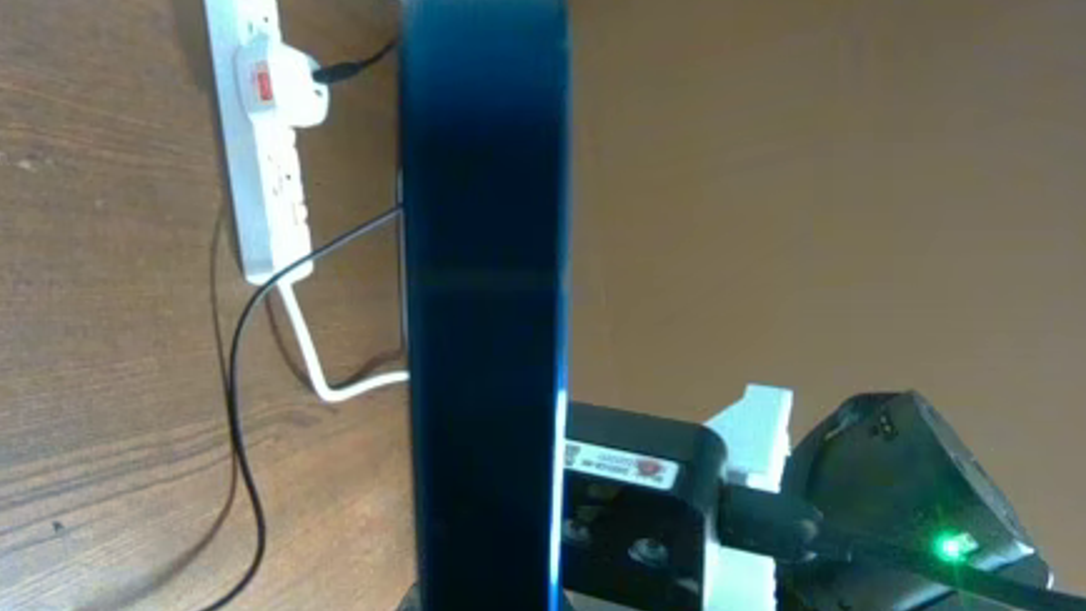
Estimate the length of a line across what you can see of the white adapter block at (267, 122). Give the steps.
Actual size: about 6.5 cm
Edge pixels: (224, 129), (323, 115)
Size in the image = sqrt((323 - 224)^2 + (129 - 115)^2) = 100 px
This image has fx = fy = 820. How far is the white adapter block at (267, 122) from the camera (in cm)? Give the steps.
Depth = focal length * actual size / size in the image = 820 * 6.5 / 100 = 53.3 cm
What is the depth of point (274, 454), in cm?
54.9
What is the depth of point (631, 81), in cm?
92.4
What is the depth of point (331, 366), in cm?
64.6
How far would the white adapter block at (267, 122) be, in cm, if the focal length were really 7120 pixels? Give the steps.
Depth = focal length * actual size / size in the image = 7120 * 6.5 / 100 = 462.8 cm
